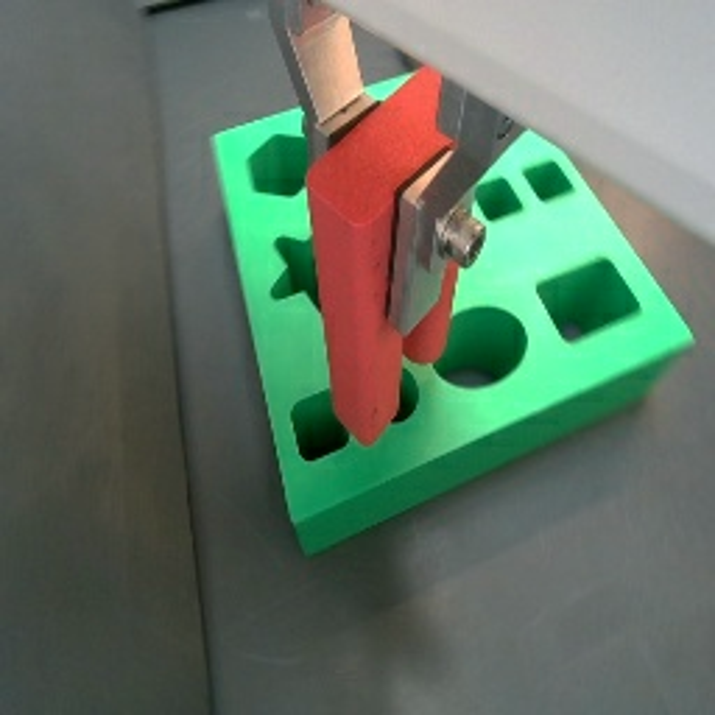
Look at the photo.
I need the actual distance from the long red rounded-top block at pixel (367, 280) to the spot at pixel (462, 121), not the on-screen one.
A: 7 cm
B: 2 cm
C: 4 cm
C
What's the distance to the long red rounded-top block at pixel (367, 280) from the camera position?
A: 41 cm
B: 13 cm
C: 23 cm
B
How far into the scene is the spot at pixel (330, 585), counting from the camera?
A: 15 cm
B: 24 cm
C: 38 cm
B
